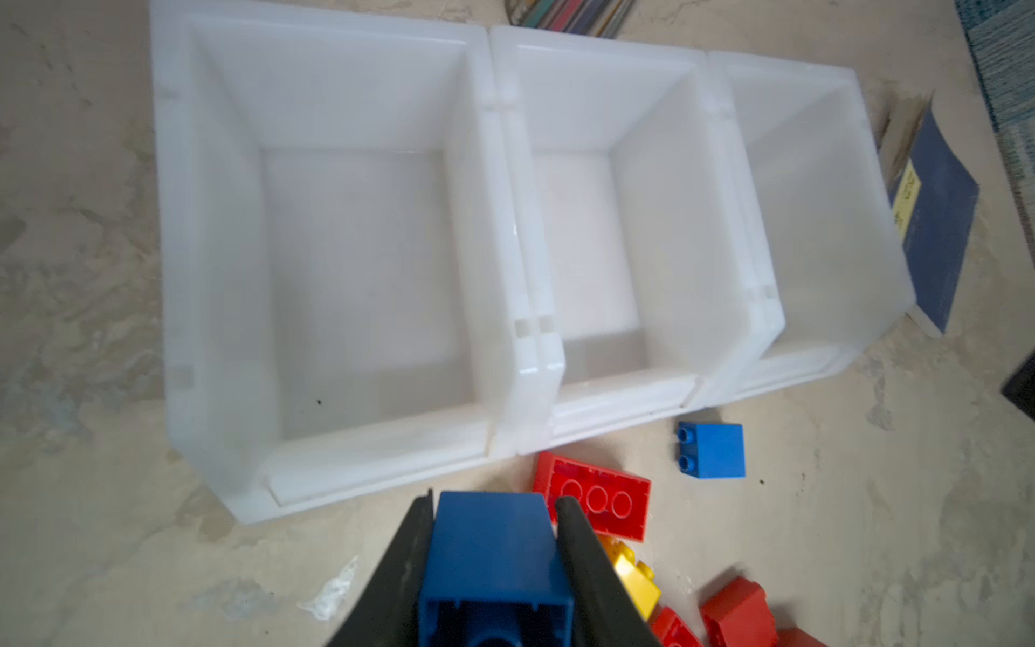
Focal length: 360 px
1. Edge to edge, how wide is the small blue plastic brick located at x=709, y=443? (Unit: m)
0.040 metres
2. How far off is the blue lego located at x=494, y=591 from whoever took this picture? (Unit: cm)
6.7 centimetres
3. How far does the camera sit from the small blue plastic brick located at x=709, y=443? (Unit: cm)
23.0 centimetres
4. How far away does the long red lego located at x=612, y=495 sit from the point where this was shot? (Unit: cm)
20.2 centimetres
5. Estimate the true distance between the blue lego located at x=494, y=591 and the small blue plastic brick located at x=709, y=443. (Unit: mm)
214 millimetres
